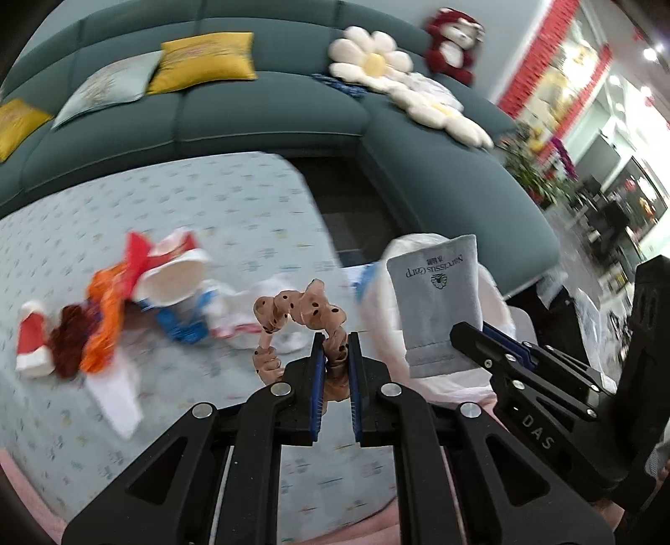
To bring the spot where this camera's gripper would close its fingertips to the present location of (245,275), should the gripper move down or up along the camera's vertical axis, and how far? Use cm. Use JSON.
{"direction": "up", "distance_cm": 3.1}

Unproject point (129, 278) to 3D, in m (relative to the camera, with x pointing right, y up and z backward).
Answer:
(-0.216, -0.006, -0.206)

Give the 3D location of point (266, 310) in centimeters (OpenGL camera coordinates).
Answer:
(-3.5, -1.9, -12.7)

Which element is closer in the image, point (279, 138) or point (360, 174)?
point (279, 138)

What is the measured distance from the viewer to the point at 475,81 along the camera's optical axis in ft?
4.089

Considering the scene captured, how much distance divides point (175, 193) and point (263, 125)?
1.707 ft

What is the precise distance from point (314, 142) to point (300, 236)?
66.0 cm

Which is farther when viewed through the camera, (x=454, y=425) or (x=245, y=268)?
(x=245, y=268)

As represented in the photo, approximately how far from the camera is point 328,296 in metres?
0.312

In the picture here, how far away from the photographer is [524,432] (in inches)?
2.74

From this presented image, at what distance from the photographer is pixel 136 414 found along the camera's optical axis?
0.170m

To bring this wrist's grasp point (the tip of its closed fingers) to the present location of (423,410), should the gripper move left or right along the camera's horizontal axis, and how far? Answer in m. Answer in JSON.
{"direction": "right", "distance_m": 0.026}

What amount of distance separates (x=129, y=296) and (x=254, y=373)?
0.153m

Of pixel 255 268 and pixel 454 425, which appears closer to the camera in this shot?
pixel 454 425

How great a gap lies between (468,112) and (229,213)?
4.875 ft

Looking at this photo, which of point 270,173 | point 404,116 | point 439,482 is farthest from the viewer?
point 404,116

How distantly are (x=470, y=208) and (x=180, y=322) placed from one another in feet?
2.310

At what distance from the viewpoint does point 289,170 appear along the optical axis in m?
0.433

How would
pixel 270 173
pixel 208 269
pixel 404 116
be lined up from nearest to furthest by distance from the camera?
1. pixel 208 269
2. pixel 270 173
3. pixel 404 116

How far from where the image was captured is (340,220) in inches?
41.12

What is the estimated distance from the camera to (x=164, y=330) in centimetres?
23.1

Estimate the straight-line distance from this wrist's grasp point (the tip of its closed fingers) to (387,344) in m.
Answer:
0.160

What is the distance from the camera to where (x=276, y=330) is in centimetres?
12.9

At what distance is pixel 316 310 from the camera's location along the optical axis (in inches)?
4.57

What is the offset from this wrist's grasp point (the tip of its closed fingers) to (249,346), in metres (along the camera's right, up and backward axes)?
(-0.091, -0.043, -0.121)

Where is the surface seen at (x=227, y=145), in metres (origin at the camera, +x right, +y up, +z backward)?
(-0.352, 0.412, -0.711)

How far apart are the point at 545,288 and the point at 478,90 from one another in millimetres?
1410
